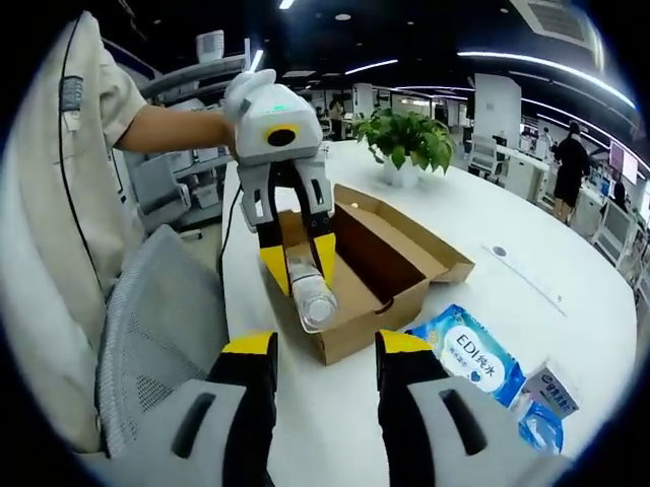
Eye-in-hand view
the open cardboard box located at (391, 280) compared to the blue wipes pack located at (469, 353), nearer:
blue wipes pack
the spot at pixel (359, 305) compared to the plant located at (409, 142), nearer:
spot at pixel (359, 305)
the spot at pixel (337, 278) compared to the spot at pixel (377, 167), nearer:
spot at pixel (337, 278)
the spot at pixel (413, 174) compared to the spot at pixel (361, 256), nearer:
spot at pixel (361, 256)
